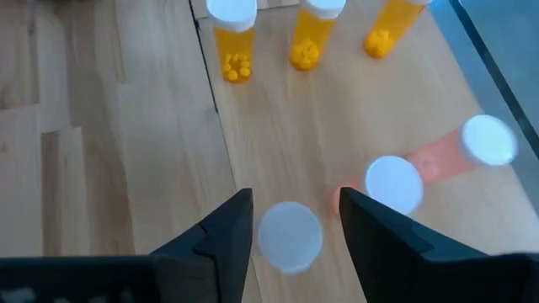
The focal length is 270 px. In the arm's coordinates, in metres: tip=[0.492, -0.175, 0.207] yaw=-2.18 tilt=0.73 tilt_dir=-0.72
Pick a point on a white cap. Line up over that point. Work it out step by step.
White cap: pixel (288, 236)
Where the gripper would land: (300, 199)
Offset right in the picture ≈ -0.005 m
Offset up in the picture ≈ -0.013 m
Picture right, in the arm's axes = (cos(yaw), sin(yaw)) = (cos(-2.18), sin(-2.18)) = (-0.572, -0.820)
Picture up, in the arm's axes = (-sin(yaw), cos(yaw)) = (0.820, -0.572)
Move = offset right × picture right + offset up × picture up = -0.005 × (-0.572, -0.820) + (-0.013) × (0.820, -0.572) = (-0.008, 0.012) m
New position = tip + move = (0.492, -0.175) + (-0.008, 0.012) = (0.484, -0.163) m
Length of the move = √((-0.008)² + 0.012²) = 0.014 m
Lined up to begin with (within 0.02 m)? 0.014 < 0.02, so yes
